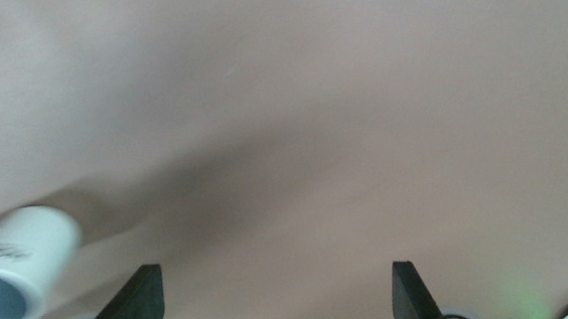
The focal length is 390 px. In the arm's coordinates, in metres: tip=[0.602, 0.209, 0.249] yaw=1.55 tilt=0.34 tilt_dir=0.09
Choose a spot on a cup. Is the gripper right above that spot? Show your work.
Cup: at (26, 253)
Where the gripper would land: (281, 76)
Error right in the picture: about -0.241 m
Error up in the picture: about -0.136 m
Picture right, in the arm's axes = (cos(yaw), sin(yaw)) = (cos(1.55), sin(1.55)) = (0.021, 1.000)
Picture up, in the arm's axes = (-sin(yaw), cos(yaw)) = (-1.000, 0.021)
Move = error right * picture right + error up * picture up = -0.241 * (0.021, 1.000) + (-0.136) * (-1.000, 0.021) = (0.131, -0.244) m
Target = tip + move = (0.602, 0.209) + (0.131, -0.244) = (0.733, -0.035) m
Length of the move = sqrt(0.131^2 + (-0.244)^2) = 0.277 m
Lined up (within 0.02 m)? 0.277 >= 0.02, so no
